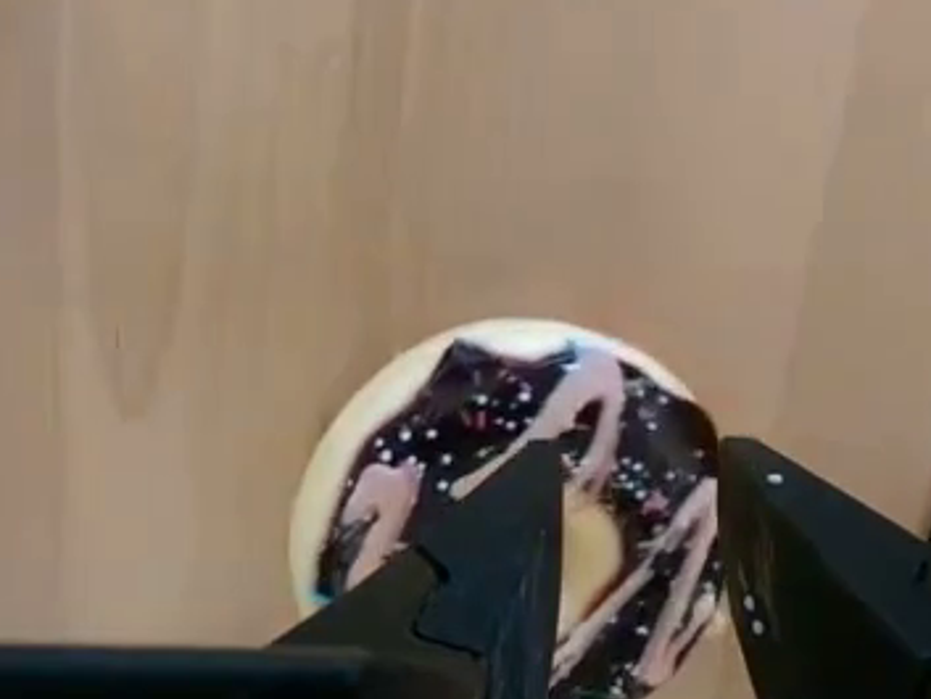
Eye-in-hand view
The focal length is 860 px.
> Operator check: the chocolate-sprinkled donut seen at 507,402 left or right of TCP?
Left.
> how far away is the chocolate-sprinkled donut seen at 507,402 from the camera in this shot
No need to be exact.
Approximately 152 millimeters.
